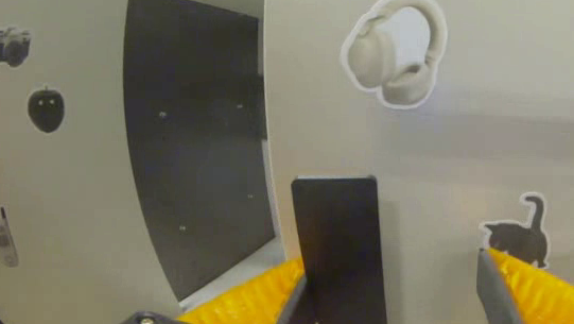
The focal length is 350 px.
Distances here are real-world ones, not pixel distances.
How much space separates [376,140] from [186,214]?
0.350m

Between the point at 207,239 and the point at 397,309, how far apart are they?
13.83 inches

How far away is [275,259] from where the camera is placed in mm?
542

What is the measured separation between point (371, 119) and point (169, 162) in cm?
32.4

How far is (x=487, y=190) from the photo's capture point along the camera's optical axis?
132 mm

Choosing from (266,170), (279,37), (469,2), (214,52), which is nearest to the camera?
(469,2)

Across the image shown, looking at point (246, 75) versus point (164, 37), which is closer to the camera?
point (164, 37)

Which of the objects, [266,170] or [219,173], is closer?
[219,173]

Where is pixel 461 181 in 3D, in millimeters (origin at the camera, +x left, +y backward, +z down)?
(-76, -136, 11)

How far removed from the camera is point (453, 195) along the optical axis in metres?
0.139

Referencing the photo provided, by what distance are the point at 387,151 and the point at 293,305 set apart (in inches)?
3.33

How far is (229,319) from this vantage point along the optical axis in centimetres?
10.6

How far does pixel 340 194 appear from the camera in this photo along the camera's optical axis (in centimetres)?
12.7

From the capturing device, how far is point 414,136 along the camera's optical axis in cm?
14.0

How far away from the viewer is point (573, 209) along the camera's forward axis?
116 millimetres

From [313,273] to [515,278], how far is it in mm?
81

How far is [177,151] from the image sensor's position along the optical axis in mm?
421

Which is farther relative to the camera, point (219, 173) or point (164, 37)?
point (219, 173)

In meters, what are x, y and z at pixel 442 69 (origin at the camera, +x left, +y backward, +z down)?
(-0.064, -0.127, -0.044)

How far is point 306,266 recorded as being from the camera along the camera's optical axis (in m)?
0.138

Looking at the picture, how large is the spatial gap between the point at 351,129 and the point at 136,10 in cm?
32.0

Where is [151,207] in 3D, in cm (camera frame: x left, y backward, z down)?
(16.4, -38.2, 6.4)

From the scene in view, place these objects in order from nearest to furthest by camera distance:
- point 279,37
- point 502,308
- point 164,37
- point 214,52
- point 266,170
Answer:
point 502,308 < point 279,37 < point 164,37 < point 214,52 < point 266,170
